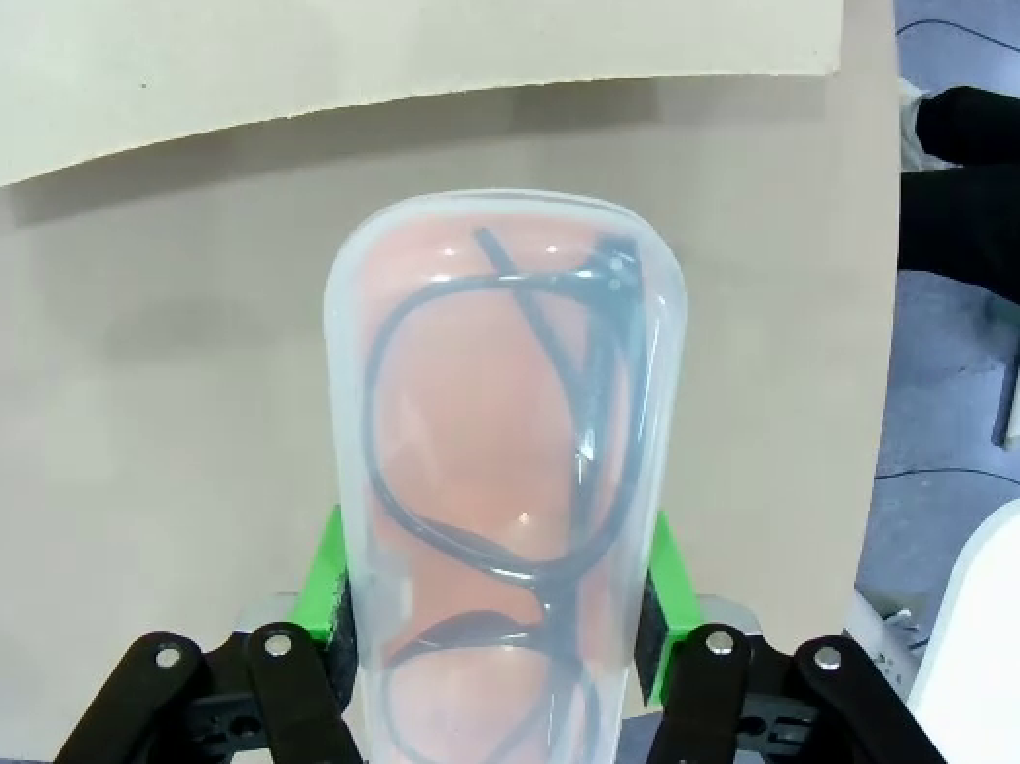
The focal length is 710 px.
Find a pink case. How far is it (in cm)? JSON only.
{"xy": [504, 377], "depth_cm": 11.6}
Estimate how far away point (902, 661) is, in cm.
64.2
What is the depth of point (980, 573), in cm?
40.8
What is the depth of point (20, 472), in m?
0.27
